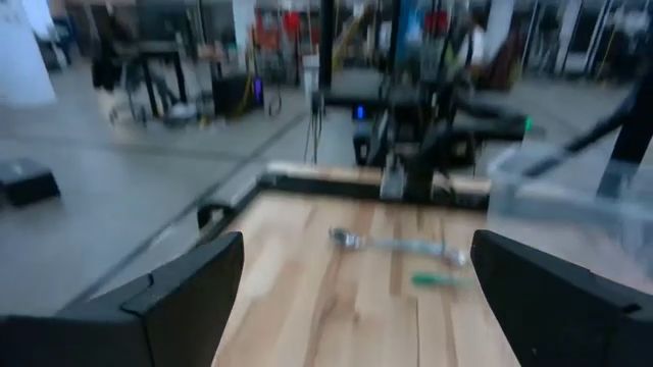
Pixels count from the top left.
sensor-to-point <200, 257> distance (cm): 8
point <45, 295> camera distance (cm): 187
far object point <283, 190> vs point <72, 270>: point <72, 270>
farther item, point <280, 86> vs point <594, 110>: point <280, 86>
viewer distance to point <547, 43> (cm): 509
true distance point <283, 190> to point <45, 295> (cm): 194
